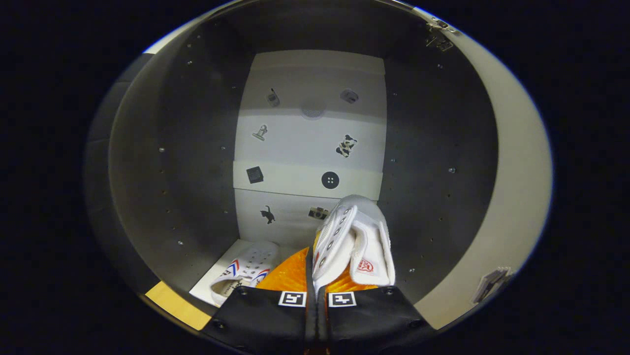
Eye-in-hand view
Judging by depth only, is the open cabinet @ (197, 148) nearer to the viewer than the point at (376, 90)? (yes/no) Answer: Yes
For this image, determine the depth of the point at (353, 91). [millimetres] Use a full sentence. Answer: In this image, the depth of the point at (353, 91) is roughly 314 mm.
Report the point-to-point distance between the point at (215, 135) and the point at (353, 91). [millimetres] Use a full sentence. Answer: Going straight from the point at (215, 135) to the point at (353, 91) covers 318 mm.
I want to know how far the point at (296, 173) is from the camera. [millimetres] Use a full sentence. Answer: Measured from the camera, the point at (296, 173) is 351 mm away.
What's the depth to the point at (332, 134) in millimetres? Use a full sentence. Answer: The z-distance from the camera to the point at (332, 134) is 336 mm.
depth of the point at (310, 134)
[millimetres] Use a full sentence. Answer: The depth of the point at (310, 134) is 336 mm.
